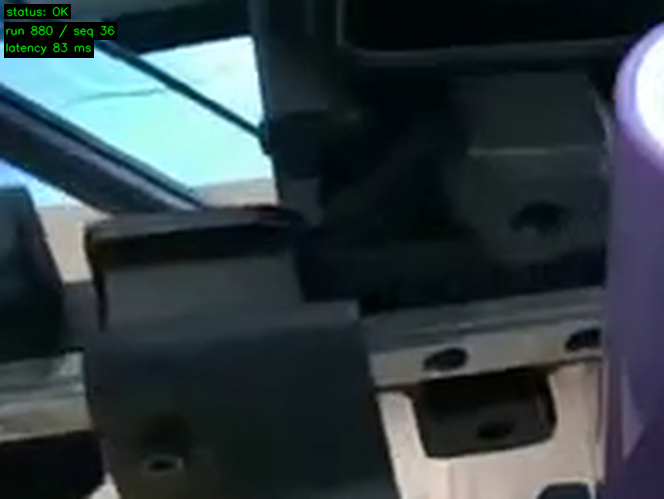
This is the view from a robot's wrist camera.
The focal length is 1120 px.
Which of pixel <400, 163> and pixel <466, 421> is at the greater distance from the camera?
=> pixel <466, 421>
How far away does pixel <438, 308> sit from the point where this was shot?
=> 6.1 inches
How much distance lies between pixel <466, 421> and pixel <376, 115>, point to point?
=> 2.2 inches
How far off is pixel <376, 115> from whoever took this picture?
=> 5.6 inches
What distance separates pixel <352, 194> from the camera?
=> 5.8 inches
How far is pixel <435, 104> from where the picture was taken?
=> 5.5 inches
